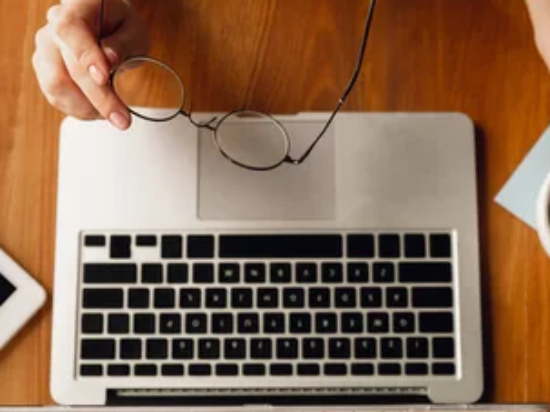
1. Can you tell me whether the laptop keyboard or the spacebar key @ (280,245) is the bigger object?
the laptop keyboard
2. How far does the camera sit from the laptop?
approx. 71.4 centimetres
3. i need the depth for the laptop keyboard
approx. 71.0 centimetres
